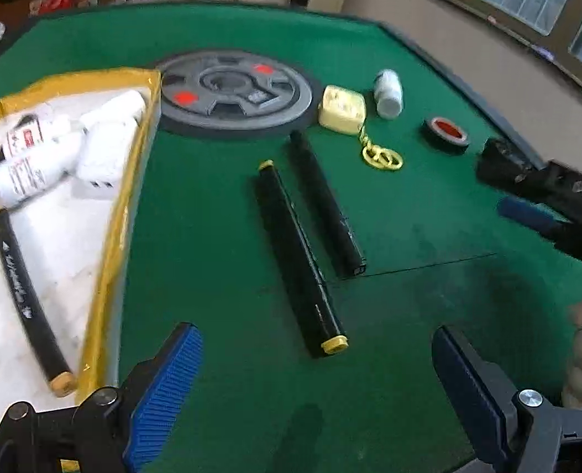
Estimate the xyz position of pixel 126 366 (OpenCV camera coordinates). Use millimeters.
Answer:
(-85, 66, 151)

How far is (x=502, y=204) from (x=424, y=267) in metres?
0.104

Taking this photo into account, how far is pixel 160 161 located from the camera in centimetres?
25.2

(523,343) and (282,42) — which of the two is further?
(282,42)

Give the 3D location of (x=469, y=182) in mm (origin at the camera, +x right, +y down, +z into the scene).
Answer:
(189, -58, 323)

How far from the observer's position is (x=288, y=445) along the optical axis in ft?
0.471

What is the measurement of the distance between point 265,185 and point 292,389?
0.483 ft

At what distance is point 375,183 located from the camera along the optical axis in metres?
0.285

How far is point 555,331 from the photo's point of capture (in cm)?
21.6

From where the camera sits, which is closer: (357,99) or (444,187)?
(444,187)

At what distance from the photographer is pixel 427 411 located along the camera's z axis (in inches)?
6.47

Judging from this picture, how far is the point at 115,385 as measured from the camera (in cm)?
13.5

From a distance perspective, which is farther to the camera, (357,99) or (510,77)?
(510,77)

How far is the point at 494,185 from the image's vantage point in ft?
0.674

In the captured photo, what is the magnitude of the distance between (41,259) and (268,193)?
0.166 m

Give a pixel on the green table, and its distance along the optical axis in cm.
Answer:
[223, 433], 14.2 cm

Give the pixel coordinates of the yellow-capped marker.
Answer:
(300, 256)

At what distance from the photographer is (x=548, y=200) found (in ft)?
0.530

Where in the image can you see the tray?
[113,206]

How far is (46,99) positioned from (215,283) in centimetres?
25.0
